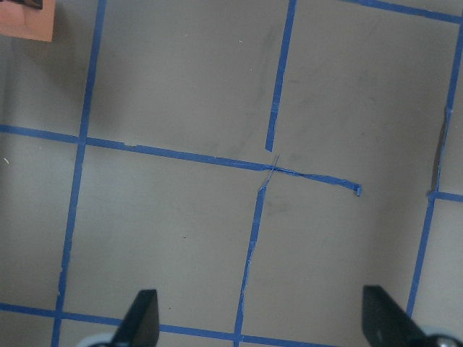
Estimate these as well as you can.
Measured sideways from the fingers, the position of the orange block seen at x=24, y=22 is 24 cm to the left.
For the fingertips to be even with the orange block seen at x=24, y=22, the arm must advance 23 cm.
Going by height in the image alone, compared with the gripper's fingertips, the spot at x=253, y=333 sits lower.
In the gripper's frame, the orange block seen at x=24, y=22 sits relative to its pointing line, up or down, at 20 cm up.
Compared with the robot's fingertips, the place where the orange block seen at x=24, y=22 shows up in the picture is higher.
